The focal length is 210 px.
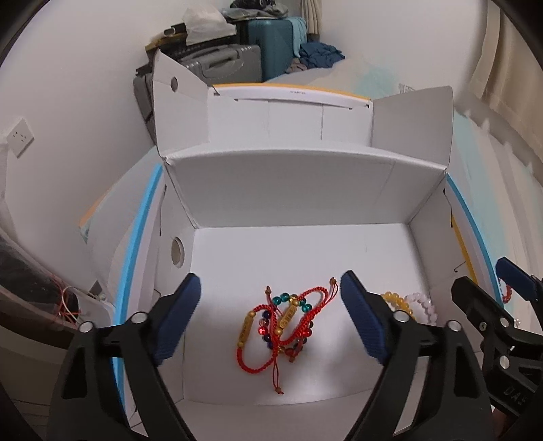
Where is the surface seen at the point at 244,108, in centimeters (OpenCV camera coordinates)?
(-4.8, -21.8, 35.4)

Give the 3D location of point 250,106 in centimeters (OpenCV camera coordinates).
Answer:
(-3.7, -22.3, 35.3)

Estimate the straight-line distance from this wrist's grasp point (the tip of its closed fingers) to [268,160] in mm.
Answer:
108

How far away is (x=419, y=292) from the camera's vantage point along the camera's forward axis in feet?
0.722

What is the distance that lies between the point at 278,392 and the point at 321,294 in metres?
0.123

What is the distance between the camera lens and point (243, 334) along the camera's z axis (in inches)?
7.64

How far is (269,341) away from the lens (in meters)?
0.189

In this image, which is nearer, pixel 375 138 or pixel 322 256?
pixel 322 256

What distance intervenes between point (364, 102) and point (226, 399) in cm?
54.2

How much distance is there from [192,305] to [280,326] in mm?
121

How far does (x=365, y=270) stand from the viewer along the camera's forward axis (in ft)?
0.791

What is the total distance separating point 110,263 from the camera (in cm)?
25.1

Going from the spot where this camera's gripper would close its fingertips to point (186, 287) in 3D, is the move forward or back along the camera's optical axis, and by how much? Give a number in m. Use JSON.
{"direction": "back", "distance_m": 0.040}

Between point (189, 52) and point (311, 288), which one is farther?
point (189, 52)

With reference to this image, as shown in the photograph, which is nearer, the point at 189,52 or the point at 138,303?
the point at 138,303

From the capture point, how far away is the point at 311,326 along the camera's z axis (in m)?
0.201

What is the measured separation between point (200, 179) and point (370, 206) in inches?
8.17

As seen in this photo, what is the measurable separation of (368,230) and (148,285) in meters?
0.275

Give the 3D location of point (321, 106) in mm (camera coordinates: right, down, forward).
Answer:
(102, -231, 360)

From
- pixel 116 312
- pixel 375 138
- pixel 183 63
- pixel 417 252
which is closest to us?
pixel 116 312

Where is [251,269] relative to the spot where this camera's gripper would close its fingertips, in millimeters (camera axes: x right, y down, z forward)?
(-22, 20, 110)

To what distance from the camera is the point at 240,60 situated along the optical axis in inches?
22.24

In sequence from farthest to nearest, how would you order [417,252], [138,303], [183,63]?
1. [183,63]
2. [417,252]
3. [138,303]

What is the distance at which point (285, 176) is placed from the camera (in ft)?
0.667

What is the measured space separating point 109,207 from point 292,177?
13.48 inches

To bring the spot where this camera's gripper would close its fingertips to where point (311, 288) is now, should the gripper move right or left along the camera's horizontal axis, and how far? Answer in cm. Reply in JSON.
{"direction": "right", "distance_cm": 4.8}

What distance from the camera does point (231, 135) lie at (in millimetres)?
376
